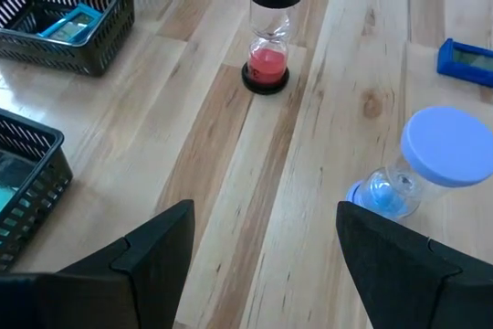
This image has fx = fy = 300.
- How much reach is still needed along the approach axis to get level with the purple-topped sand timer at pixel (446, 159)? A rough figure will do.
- 4 cm
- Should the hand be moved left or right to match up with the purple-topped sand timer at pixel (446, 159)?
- right
